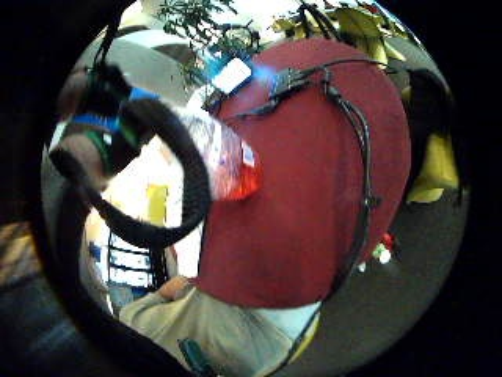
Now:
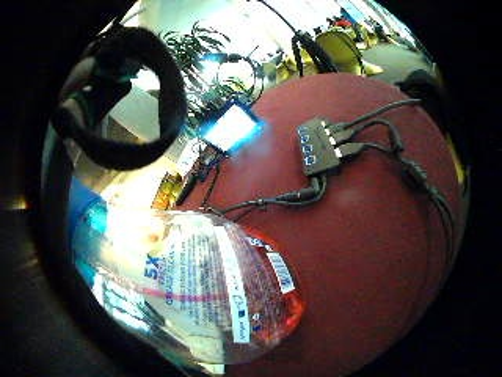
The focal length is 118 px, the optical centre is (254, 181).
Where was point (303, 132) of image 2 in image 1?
[276, 76]
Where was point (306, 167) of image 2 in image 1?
[269, 94]
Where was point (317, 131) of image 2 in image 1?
[284, 74]
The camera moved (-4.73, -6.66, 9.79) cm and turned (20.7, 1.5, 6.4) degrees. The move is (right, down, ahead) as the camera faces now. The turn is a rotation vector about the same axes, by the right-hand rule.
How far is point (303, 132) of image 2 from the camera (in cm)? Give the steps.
Match in image 1: (276, 76)
Lens distortion: too large to triangulate
Depth by eye ≈ 14.7 cm
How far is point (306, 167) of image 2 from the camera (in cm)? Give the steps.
Match in image 1: (269, 94)
Lens distortion: too large to triangulate
Depth by eye ≈ 11.9 cm
